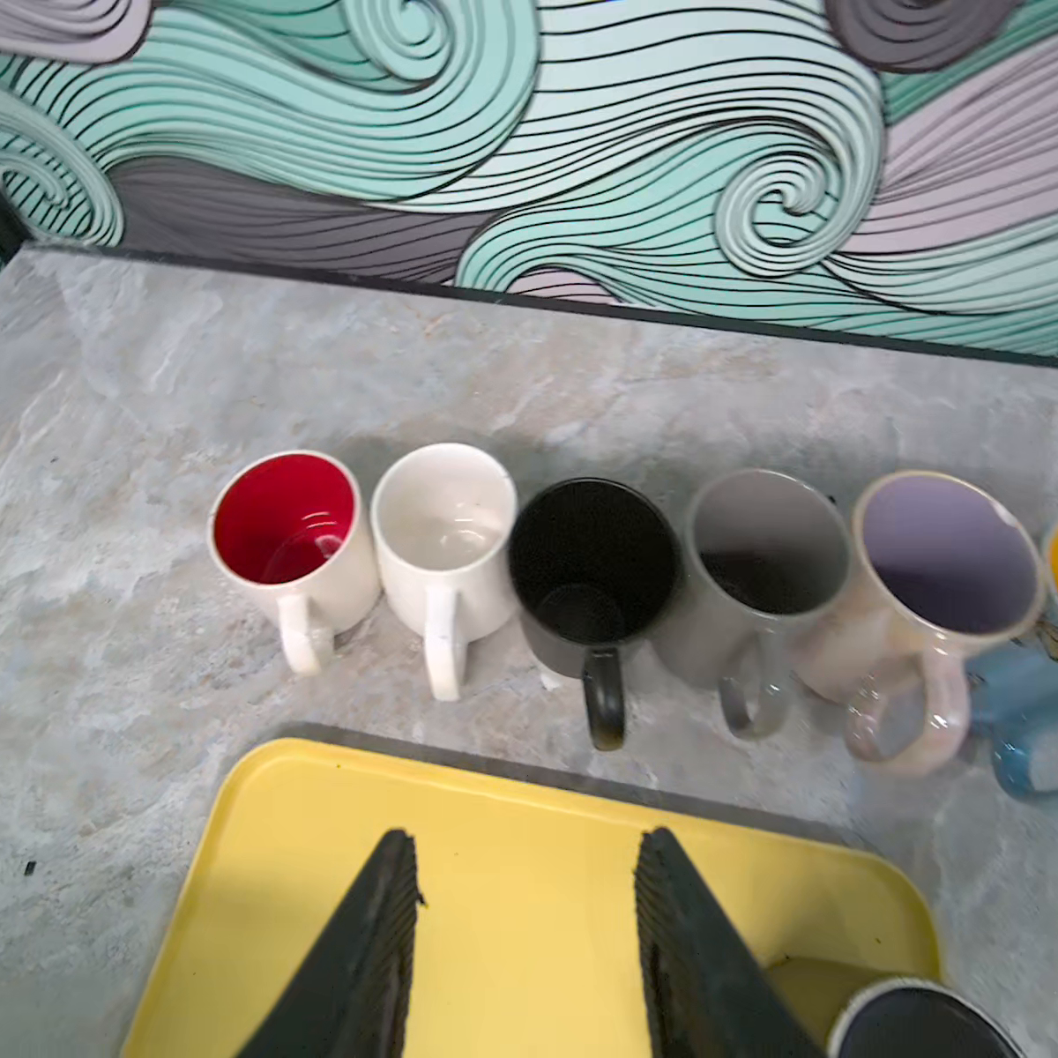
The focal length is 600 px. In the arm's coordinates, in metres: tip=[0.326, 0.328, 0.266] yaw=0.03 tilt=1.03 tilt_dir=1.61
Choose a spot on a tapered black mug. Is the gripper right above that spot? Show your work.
Tapered black mug: at (591, 553)
Where the gripper would land: (527, 900)
Gap right in the image: about 0.042 m
Gap up in the image: about 0.170 m
Image right, in the arm's axes = (cos(yaw), sin(yaw)) = (cos(0.03), sin(0.03)) = (1.000, 0.030)
Image up, in the arm's axes = (-sin(yaw), cos(yaw)) = (-0.030, 1.000)
Move = gap right * image right + gap up * image up = 0.042 * (1.000, 0.030) + 0.170 * (-0.030, 1.000) = (0.037, 0.171) m
New position = tip + move = (0.326, 0.328) + (0.037, 0.171) = (0.363, 0.499) m
Distance to move = sqrt(0.037^2 + 0.171^2) = 0.175 m
Lined up (within 0.02 m)? 0.175 >= 0.02, so no
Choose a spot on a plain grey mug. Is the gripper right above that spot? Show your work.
Plain grey mug: at (767, 545)
Where the gripper would land: (527, 900)
Gap right in the image: about 0.139 m
Gap up in the image: about 0.159 m
Image right, in the arm's axes = (cos(yaw), sin(yaw)) = (cos(0.03), sin(0.03)) = (1.000, 0.030)
Image up, in the arm's axes = (-sin(yaw), cos(yaw)) = (-0.030, 1.000)
Move = gap right * image right + gap up * image up = 0.139 * (1.000, 0.030) + 0.159 * (-0.030, 1.000) = (0.134, 0.163) m
New position = tip + move = (0.326, 0.328) + (0.134, 0.163) = (0.460, 0.491) m
Distance to move = sqrt(0.134^2 + 0.163^2) = 0.211 m
Lined up (within 0.02 m)? 0.211 >= 0.02, so no
